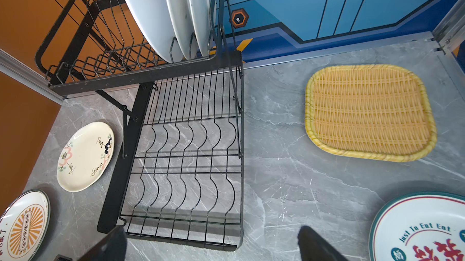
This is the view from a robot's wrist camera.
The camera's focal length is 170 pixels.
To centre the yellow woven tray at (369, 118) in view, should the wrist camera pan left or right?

right

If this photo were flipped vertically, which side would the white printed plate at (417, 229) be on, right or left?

right

